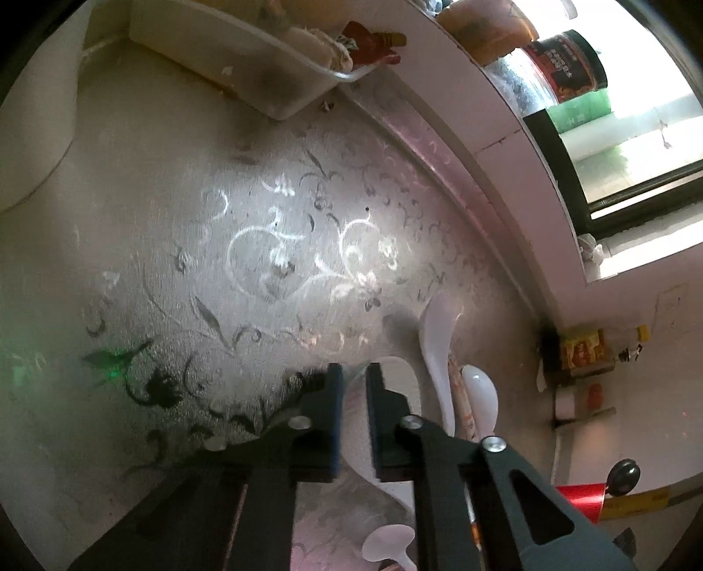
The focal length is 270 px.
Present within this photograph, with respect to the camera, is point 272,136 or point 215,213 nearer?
point 215,213

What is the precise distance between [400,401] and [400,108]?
0.849 ft

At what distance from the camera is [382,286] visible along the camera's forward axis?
0.167m

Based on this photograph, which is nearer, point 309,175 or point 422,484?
point 422,484

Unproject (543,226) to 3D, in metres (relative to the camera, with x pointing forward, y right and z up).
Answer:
(0.279, 0.254, 0.098)

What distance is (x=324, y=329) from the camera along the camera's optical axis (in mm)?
132

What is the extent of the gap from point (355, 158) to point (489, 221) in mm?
202

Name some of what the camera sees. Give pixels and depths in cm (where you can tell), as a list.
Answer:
- broad white rice paddle (398,387)
- long white spoon (437,343): 17.0 cm

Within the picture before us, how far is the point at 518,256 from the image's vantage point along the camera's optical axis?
327 millimetres

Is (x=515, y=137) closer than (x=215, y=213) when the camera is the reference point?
No

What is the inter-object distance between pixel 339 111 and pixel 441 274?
6.60 inches

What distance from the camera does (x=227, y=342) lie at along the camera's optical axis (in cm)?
10.1

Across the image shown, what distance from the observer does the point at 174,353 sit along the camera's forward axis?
0.085 m

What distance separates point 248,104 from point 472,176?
23.9 centimetres

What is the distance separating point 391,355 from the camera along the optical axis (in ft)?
0.516

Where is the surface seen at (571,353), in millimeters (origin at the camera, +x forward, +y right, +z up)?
(387, 427, -102)

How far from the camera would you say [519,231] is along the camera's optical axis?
300 millimetres

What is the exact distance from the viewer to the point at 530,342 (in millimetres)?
370
